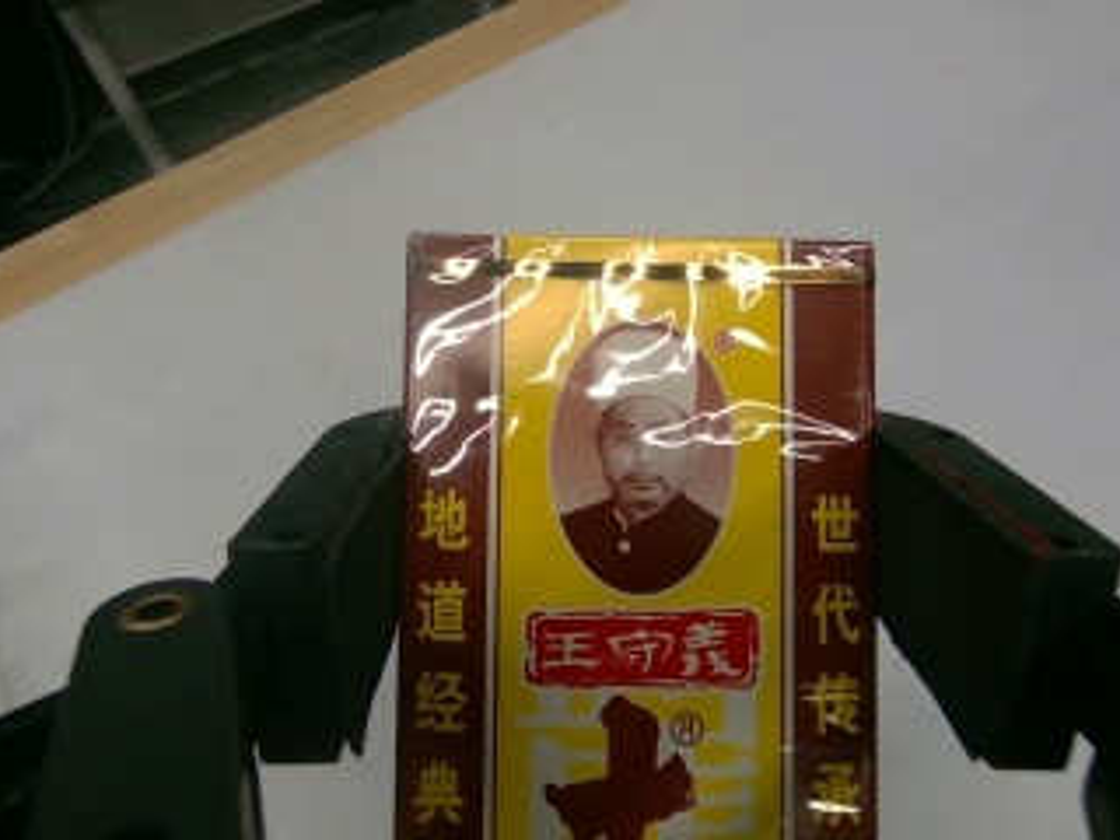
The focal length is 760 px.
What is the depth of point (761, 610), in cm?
8.8
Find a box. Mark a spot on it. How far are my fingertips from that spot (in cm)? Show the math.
Where the fingertips would meet: pixel (629, 463), depth: about 11.2 cm
Box: pixel (638, 607), depth: about 8.8 cm
Forward = object depth - fingertip depth = 8.8 - 11.2 = -2.4 cm
Right of the fingertips: about -0.1 cm
Down from the fingertips: about 1.5 cm
Distance = sqrt(forward^2 + right^2 + down^2) = sqrt((-2.4)^2 + (-0.1)^2 + 1.5^2) = 2.8 cm
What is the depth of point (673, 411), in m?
0.090
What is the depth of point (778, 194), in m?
0.294
